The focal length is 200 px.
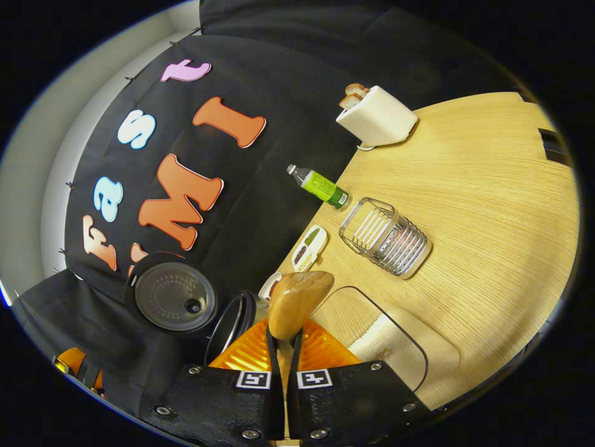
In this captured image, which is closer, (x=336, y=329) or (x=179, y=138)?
(x=336, y=329)

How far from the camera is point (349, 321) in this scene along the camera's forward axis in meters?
0.279

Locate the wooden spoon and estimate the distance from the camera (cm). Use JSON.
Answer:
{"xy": [297, 301], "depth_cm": 9.7}

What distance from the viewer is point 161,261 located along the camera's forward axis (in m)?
0.344

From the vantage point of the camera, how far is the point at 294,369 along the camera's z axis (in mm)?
70

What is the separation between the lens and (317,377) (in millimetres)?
60

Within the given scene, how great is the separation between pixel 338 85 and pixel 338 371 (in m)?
0.949

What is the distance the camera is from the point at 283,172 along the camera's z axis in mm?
716

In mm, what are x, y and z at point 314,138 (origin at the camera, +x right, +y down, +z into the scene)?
(70, -365, 696)

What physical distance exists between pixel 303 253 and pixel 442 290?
0.486m

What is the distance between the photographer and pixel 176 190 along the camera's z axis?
2.199 ft

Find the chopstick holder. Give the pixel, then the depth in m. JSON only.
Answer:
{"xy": [387, 238], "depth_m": 0.200}

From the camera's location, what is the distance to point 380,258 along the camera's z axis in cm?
21.5

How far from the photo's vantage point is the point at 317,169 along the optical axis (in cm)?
73.0

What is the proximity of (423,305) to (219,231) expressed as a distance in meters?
0.721

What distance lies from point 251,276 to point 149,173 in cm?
67.2

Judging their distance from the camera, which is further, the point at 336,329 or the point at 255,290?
the point at 255,290

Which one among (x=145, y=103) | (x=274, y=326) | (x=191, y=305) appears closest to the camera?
(x=274, y=326)

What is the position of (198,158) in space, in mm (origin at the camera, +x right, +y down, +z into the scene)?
(-373, -286, 653)
